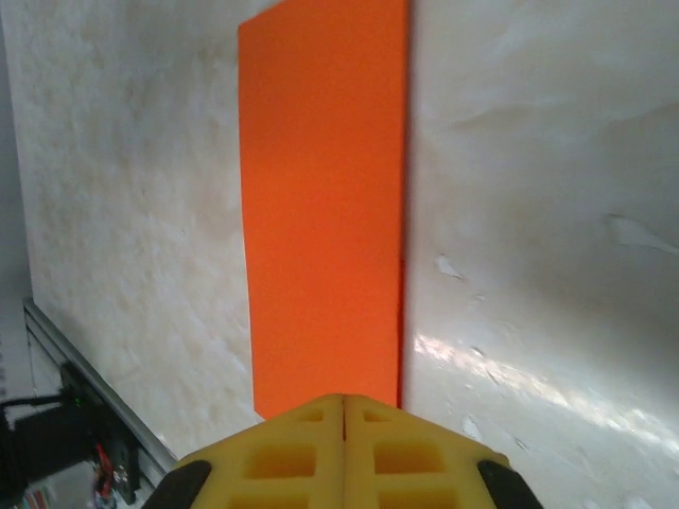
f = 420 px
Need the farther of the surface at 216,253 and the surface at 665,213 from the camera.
The surface at 216,253
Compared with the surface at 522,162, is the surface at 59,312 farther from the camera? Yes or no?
Yes
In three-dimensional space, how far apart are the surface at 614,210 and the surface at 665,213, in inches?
0.4 inches
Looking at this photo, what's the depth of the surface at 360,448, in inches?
2.7 inches
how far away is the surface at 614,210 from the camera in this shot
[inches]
4.0 inches
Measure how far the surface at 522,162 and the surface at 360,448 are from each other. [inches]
3.5 inches
